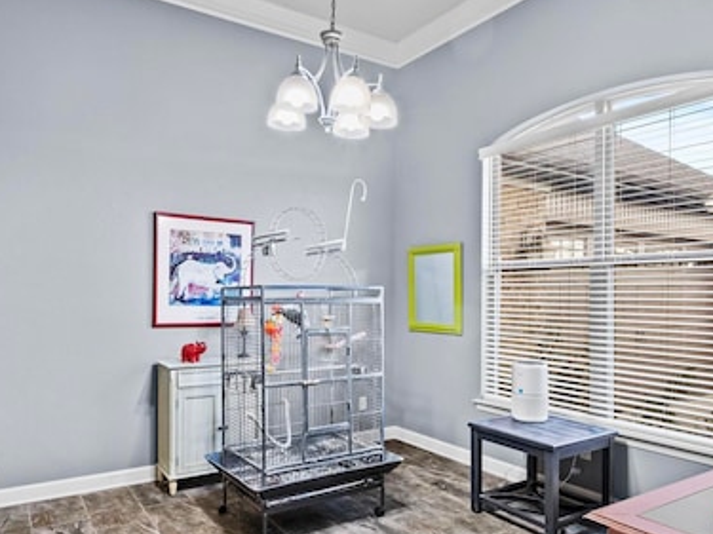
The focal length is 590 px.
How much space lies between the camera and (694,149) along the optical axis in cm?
313

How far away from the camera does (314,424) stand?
13.8 ft

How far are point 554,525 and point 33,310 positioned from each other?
321cm

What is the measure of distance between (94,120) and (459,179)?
2.63m

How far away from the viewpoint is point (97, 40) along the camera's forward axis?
12.4ft

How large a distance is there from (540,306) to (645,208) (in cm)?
93

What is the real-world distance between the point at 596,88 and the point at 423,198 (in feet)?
5.51

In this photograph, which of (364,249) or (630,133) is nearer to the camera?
(630,133)

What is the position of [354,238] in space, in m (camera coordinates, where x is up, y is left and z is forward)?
(0.24, 0.02, 5.02)

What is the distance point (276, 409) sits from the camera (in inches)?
161

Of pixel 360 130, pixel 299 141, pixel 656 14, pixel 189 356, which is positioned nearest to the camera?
pixel 360 130

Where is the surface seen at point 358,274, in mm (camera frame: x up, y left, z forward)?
(-64, -14, 5011)

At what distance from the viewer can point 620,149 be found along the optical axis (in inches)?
137

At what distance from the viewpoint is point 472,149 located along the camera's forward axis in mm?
4422

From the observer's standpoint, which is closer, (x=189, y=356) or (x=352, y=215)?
(x=189, y=356)

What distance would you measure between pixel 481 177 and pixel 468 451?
203cm

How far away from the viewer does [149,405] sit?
13.0 feet

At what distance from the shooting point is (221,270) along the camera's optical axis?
4.24m

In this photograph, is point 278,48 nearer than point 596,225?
No

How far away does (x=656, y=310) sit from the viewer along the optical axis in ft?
10.8

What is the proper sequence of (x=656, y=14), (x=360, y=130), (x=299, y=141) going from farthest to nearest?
(x=299, y=141) → (x=656, y=14) → (x=360, y=130)

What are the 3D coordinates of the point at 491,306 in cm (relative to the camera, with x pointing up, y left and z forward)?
(-29, -98, 430)

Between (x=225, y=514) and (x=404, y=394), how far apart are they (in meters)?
2.02
